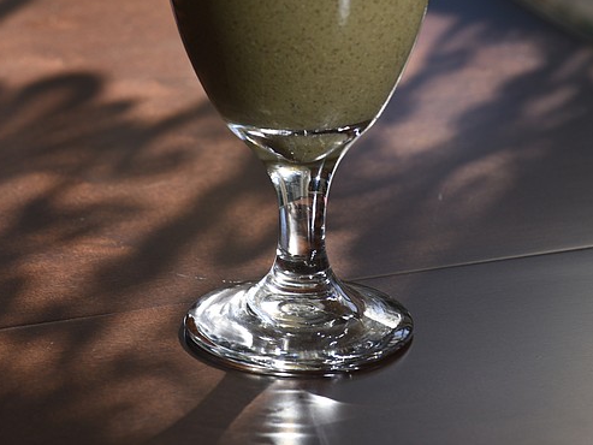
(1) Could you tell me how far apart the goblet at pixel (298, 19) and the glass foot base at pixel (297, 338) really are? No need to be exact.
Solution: 93mm
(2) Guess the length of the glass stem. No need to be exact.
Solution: 48mm
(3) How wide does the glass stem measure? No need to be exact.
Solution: 15mm
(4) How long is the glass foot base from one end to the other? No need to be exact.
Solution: 66mm
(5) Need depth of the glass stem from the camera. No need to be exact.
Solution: 654mm
